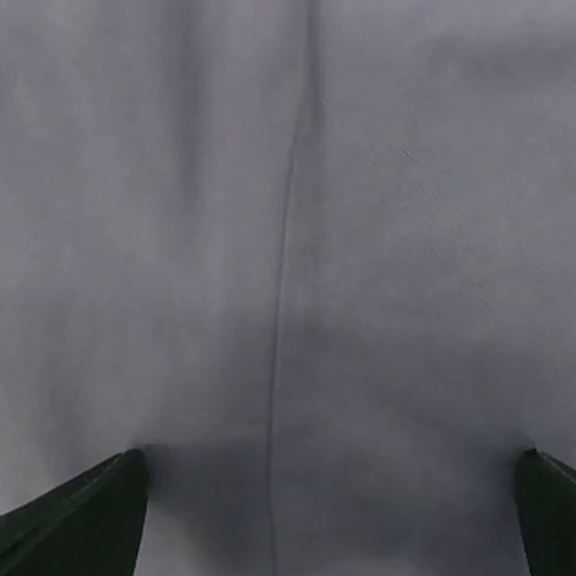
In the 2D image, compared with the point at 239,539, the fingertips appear higher.
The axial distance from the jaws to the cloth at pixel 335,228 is 3 cm.
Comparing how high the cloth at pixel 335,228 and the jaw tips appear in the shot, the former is higher.
